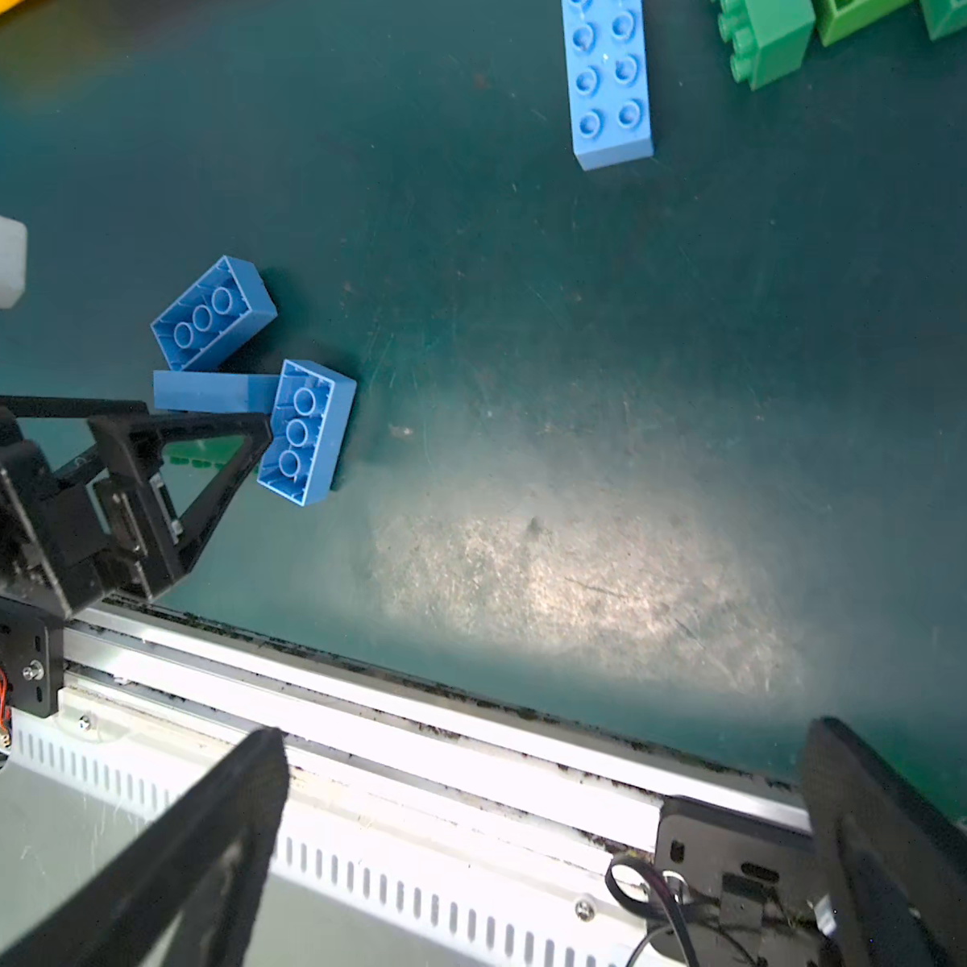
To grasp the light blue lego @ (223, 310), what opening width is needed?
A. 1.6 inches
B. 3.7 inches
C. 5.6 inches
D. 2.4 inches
A
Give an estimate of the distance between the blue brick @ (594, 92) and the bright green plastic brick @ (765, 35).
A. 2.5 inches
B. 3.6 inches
A
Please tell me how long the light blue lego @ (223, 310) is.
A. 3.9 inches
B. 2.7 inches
B
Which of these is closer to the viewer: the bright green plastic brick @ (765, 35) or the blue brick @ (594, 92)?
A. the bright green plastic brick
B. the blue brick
A
